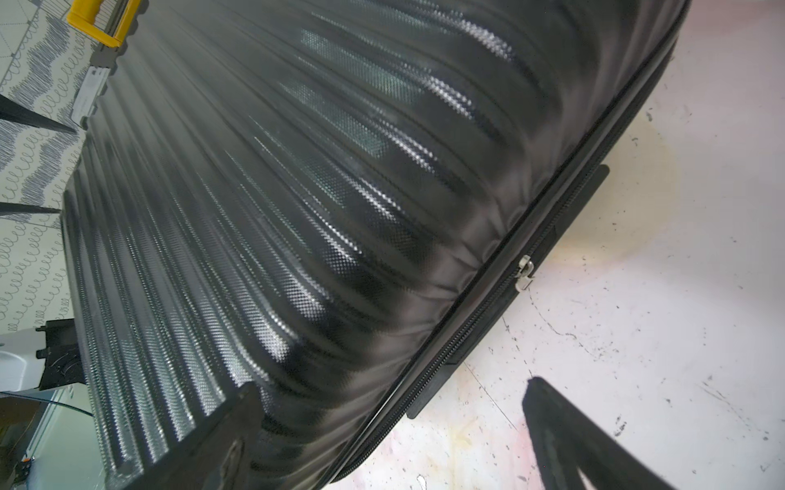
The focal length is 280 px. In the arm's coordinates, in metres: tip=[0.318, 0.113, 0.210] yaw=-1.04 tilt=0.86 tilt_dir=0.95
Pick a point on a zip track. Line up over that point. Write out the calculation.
Zip track: pixel (458, 336)
Where the gripper would land: (476, 358)
Gap right in the image ~ 0.010 m, after correcting for the viewing angle (in raw pixels, the point is left of the landing spot)
Gap up in the image ~ 0.019 m
Image right, in the arm's axes = (cos(yaw), sin(yaw)) = (cos(-1.04), sin(-1.04)) = (0.506, -0.862)
Image up, in the arm's axes = (-sin(yaw), cos(yaw)) = (0.862, 0.506)
Move = gap right * image right + gap up * image up = 0.010 * (0.506, -0.862) + 0.019 * (0.862, 0.506) = (0.021, 0.001) m
Goal = tip + move = (0.318, 0.113) + (0.021, 0.001) = (0.339, 0.114) m
Distance to move = sqrt(0.021**2 + 0.001**2) = 0.021 m
Lined up to begin with (within 0.02 m)? 0.021 >= 0.02, so no
